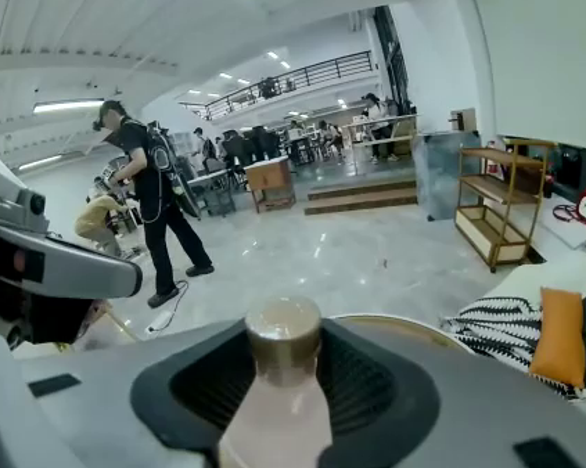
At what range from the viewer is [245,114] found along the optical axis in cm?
438.1

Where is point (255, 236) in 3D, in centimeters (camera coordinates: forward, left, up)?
(245.5, 44.1, -2.9)

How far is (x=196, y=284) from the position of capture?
5.755 ft

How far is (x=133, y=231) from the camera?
413.3cm

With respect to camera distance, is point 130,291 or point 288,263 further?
point 288,263

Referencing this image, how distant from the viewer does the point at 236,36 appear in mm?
2285

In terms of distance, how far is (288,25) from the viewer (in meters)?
2.120

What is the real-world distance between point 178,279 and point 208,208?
7.388ft

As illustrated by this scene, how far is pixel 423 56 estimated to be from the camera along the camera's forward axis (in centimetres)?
193.5

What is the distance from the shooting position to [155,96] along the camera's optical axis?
3.115 metres

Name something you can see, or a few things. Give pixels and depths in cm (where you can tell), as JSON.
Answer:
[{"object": "tan cap", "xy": [283, 328]}, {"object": "pale pink container", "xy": [274, 406]}, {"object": "orange cushion", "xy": [561, 341]}, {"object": "person", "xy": [144, 198], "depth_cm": 134.8}, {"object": "wooden shelf", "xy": [502, 198]}]

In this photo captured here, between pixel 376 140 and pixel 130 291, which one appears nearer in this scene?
pixel 130 291

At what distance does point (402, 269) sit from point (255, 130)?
10.940 ft

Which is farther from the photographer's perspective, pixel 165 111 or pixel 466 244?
pixel 165 111

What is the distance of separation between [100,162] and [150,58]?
3.883 meters

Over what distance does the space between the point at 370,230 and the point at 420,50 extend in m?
2.591

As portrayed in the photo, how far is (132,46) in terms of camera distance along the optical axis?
1.707 m

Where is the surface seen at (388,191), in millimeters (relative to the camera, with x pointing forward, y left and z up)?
(2507, -1223, 525)
